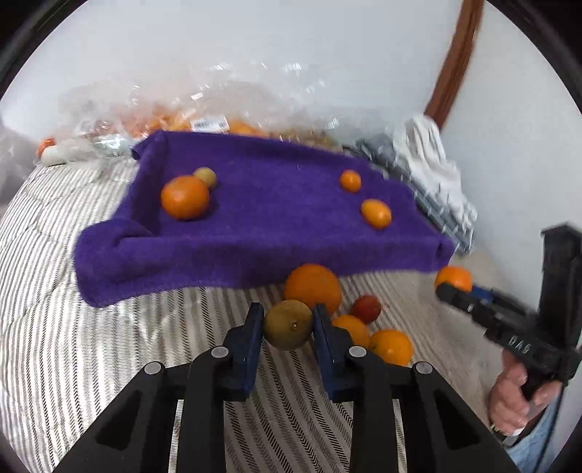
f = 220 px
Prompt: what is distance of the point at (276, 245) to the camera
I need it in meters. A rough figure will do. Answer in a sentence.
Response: The depth of the point at (276, 245) is 0.14 meters.

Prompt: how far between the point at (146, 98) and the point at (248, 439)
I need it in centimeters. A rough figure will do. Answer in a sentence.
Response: The actual distance between the point at (146, 98) and the point at (248, 439) is close to 40 centimeters.

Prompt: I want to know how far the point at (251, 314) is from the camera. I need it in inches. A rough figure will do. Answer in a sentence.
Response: From the lens, the point at (251, 314) is about 4 inches away.

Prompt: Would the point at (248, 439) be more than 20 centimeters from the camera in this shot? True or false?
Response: False.

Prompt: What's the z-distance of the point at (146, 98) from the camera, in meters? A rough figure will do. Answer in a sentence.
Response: Seen from the camera, the point at (146, 98) lies at a depth of 0.22 meters.

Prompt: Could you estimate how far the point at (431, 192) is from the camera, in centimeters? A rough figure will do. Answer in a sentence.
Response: The estimated depth of the point at (431, 192) from the camera is 35 centimeters.

